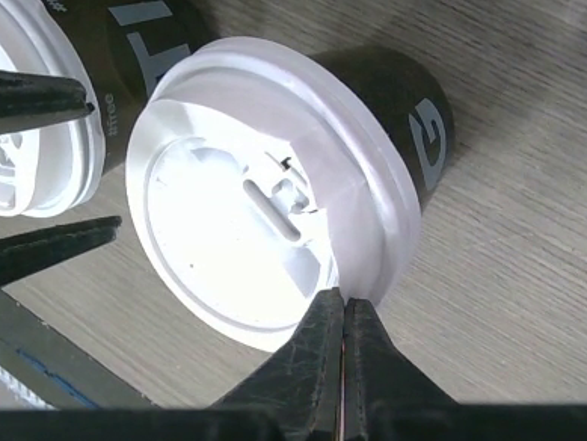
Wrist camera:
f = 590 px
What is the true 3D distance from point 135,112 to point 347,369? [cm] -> Just about 16 centimeters.
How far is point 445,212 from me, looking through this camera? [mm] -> Approximately 245 millimeters.
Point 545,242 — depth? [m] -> Point 545,242 sits about 0.23 meters away.
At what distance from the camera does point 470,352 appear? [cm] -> The camera is 27 centimeters from point 470,352.
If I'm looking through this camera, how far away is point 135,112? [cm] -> It's 23 centimeters away.
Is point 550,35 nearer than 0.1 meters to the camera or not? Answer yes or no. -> No
